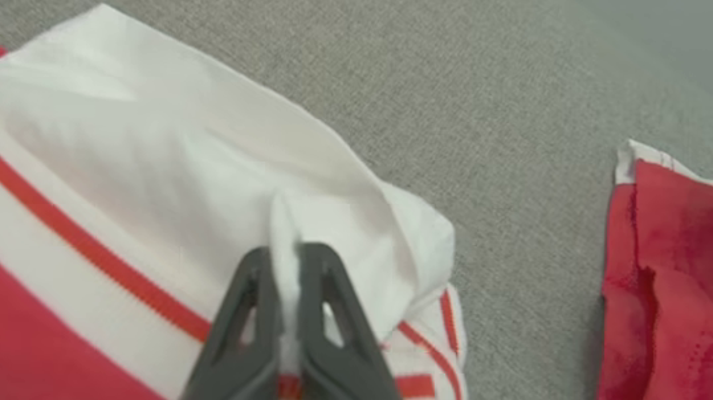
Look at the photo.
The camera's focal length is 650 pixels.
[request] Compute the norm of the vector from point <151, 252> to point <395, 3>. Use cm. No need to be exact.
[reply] 18 cm
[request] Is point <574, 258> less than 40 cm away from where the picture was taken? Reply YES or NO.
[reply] YES
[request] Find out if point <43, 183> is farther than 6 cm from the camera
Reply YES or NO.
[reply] YES
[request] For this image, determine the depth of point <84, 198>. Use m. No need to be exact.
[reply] 0.14 m
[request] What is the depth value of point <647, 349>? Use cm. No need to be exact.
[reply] 20 cm
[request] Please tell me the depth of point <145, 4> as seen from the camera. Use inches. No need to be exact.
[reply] 9 in
